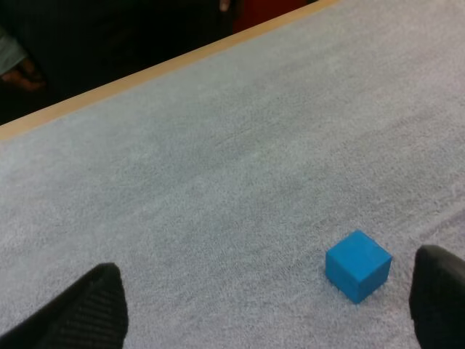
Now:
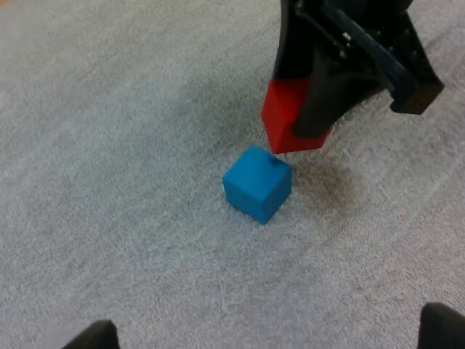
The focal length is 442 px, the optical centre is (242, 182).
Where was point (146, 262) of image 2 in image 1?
[243, 311]
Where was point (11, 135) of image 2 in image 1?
[155, 178]
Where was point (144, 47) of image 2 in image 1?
[275, 127]
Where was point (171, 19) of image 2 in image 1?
[301, 108]
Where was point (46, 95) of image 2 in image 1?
[187, 152]
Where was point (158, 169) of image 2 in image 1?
[268, 231]
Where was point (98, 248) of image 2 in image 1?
[205, 288]
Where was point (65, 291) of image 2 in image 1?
[172, 318]
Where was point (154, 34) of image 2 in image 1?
[285, 118]
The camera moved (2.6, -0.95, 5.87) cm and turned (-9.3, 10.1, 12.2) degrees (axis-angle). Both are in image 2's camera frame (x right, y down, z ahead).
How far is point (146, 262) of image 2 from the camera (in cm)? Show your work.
Match in image 1: (243, 311)
Lens distortion: small
Corrected for the turn = (243, 311) rotated by (9.3, -10.1, -12.2) degrees = (185, 242)
Parallax in x = 185 - 146 = 39 px
Pixels from centre = 185 - 242 = -57 px
Depth = (focal length · move right - pixels from centre · move ahead) / parallax = (442 · 2.6 - (-57) · 5.87) / 39 = (1149.2 - (-334.59)) / 39 = 1483.79 / 39 = 38.0 cm
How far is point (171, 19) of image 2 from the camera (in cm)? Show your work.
Match in image 1: (301, 108)
Lens distortion: small
Corrected for the turn = (301, 108) rotated by (9.3, -10.1, -12.2) degrees = (199, 29)
Parallax in x = 199 - 171 = 28 px
Pixels from centre = 199 - 242 = -43 px
Depth = (focal length · move right - pixels from centre · move ahead) / parallax = (442 · 2.6 - (-43) · 5.87) / 28 = (1149.2 - (-252.41)) / 28 = 1401.61 / 28 = 50.1 cm
